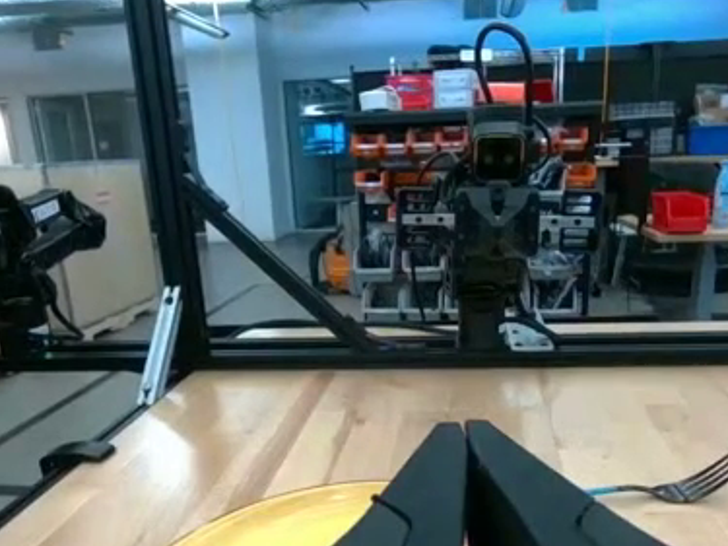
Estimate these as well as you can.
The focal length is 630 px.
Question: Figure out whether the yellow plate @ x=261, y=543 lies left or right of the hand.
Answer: Left!

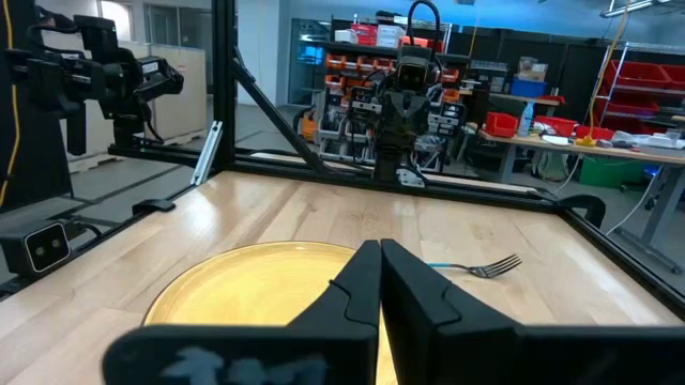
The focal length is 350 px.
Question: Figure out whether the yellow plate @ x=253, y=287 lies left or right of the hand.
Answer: Left!

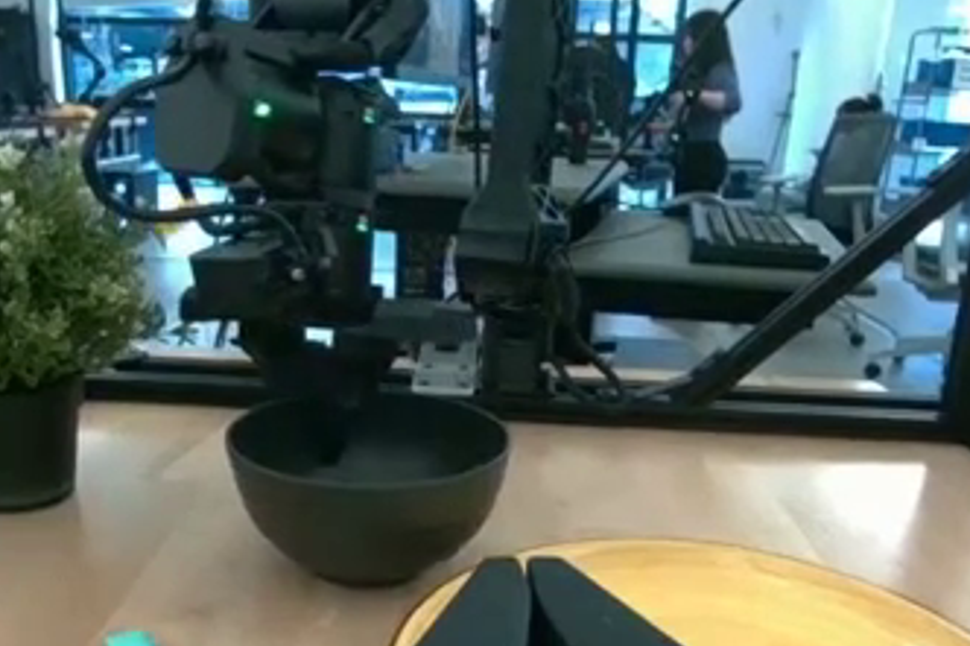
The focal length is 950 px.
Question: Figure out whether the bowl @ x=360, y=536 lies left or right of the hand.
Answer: Left!

